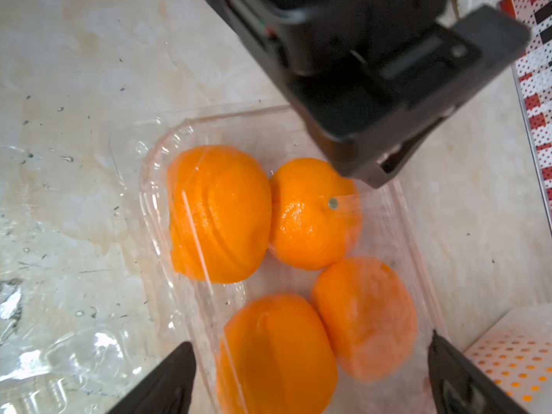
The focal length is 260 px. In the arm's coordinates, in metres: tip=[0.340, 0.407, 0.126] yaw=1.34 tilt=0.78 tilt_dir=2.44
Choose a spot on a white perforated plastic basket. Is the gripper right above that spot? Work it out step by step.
White perforated plastic basket: pixel (541, 349)
Spot straight below the gripper: (265, 327)
Offset right in the picture ≈ 0.216 m
Offset up in the picture ≈ -0.025 m
Picture right, in the arm's axes = (cos(yaw), sin(yaw)) = (cos(1.34), sin(1.34)) = (0.229, 0.973)
Picture up, in the arm's axes = (-sin(yaw), cos(yaw)) = (-0.973, 0.229)
Move = offset right * picture right + offset up * picture up = 0.216 * (0.229, 0.973) + (-0.025) * (-0.973, 0.229) = (0.074, 0.204) m
New position = tip + move = (0.340, 0.407) + (0.074, 0.204) = (0.414, 0.611) m
Distance to move = sqrt(0.074^2 + 0.204^2) = 0.217 m
Lined up (within 0.02 m)? 0.217 >= 0.02, so no
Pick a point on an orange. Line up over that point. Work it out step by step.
Orange: pixel (281, 355)
Spot straight below the gripper: (265, 327)
Offset right in the picture ≈ 0.008 m
Offset up in the picture ≈ -0.013 m
Picture right, in the arm's axes = (cos(yaw), sin(yaw)) = (cos(1.34), sin(1.34)) = (0.229, 0.973)
Picture up, in the arm's axes = (-sin(yaw), cos(yaw)) = (-0.973, 0.229)
Move = offset right * picture right + offset up * picture up = 0.008 * (0.229, 0.973) + (-0.013) * (-0.973, 0.229) = (0.014, 0.005) m
New position = tip + move = (0.340, 0.407) + (0.014, 0.005) = (0.354, 0.412) m
Distance to move = sqrt(0.014^2 + 0.005^2) = 0.015 m
Lined up already (within 0.02 m)? 0.015 < 0.02, so yes
